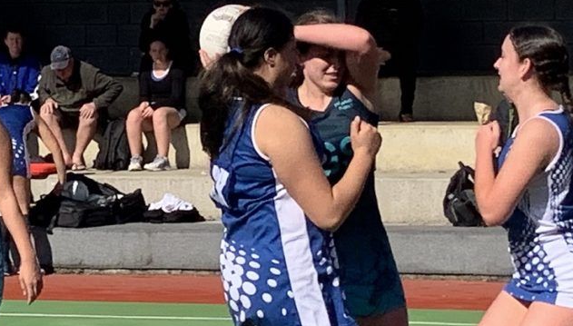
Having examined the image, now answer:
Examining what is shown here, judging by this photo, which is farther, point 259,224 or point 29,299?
point 29,299

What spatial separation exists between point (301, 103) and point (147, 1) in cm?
1424

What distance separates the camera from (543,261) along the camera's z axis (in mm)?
5867

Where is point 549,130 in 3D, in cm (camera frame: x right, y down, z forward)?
(90, -11, 579)

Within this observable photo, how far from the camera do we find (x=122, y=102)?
1884 cm

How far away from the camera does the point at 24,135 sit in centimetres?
1235

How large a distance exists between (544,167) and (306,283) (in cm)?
106

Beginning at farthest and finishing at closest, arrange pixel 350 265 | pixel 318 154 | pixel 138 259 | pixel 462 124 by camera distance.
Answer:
pixel 462 124, pixel 138 259, pixel 350 265, pixel 318 154

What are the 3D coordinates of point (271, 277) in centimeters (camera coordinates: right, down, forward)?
(-5, 36, 525)

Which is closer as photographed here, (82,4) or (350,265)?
(350,265)

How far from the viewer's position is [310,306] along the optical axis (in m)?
5.23

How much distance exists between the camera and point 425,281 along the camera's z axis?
13.9 meters

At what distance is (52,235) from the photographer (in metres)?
14.5

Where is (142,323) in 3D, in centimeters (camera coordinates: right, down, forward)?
(-101, 112, 1171)

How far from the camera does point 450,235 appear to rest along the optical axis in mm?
13932

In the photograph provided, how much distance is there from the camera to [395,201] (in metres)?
15.5

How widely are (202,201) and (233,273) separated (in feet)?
34.2

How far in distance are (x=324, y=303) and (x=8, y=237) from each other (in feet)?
29.4

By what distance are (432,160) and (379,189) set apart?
1.45 m

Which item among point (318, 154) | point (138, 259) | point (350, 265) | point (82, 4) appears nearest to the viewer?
point (318, 154)

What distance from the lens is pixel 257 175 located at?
207 inches

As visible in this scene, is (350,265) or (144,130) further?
(144,130)

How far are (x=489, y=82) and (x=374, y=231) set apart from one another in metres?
12.5
